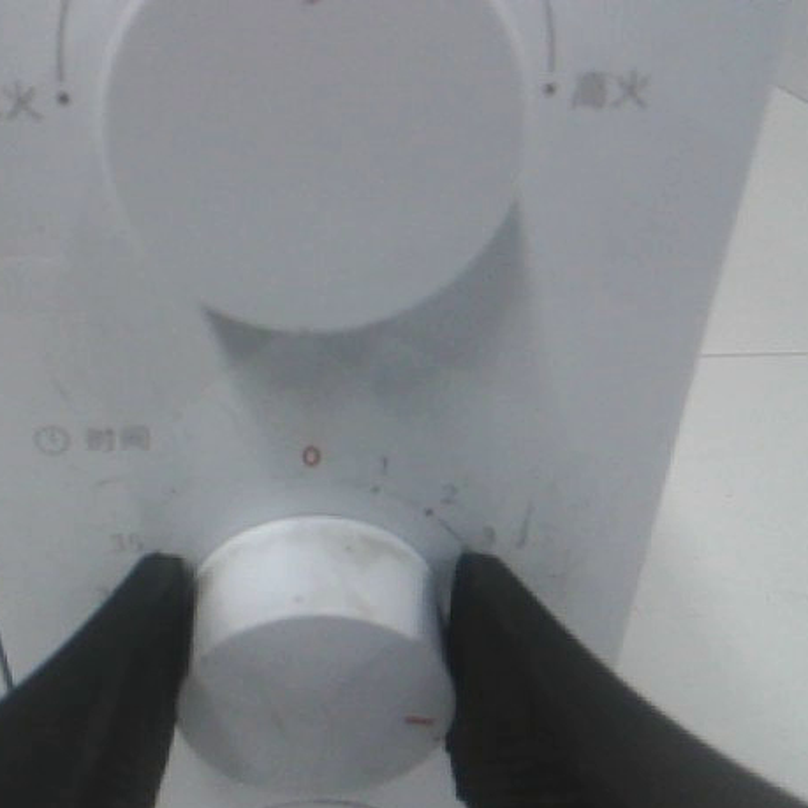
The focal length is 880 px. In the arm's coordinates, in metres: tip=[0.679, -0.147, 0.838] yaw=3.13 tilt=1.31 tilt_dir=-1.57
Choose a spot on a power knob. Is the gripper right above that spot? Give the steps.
Power knob: pixel (308, 150)
Spot straight below the gripper: (315, 617)
Error right in the image ≈ 0.000 m
Error up in the image ≈ -0.006 m, after correcting for the viewing angle (in raw pixels, the point is above the landing spot)
Image right, in the arm's axes = (cos(yaw), sin(yaw)) = (cos(3.13), sin(3.13)) = (-1.000, 0.012)
Image up, in the arm's axes = (-sin(yaw), cos(yaw)) = (-0.012, -1.000)
Move = error right × image right + error up × image up = 0.000 × (-1.000, 0.012) + (-0.006) × (-0.012, -1.000) = (0.000, 0.006) m
Goal = tip + move = (0.679, -0.147) + (0.000, 0.006) = (0.679, -0.141) m
Distance to move = √(0.000² + 0.006²) = 0.006 m
Lined up (within 0.02 m)? 0.006 < 0.02, so yes
